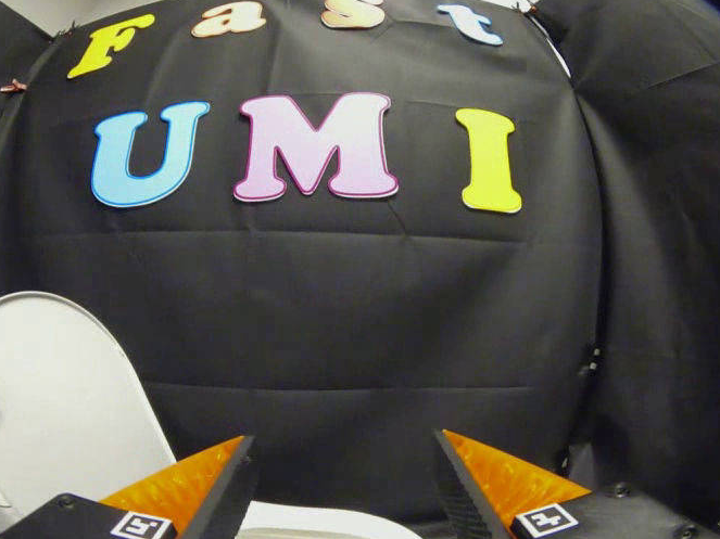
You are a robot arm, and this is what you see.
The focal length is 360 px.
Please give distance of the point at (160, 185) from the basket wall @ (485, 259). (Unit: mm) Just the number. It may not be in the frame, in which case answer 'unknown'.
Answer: unknown
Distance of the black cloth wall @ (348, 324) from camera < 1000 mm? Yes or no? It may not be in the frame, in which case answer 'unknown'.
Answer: Yes
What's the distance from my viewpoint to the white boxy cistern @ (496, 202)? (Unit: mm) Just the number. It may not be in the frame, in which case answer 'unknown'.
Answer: unknown
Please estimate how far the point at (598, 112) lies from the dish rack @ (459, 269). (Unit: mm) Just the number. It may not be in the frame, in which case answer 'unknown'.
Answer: unknown
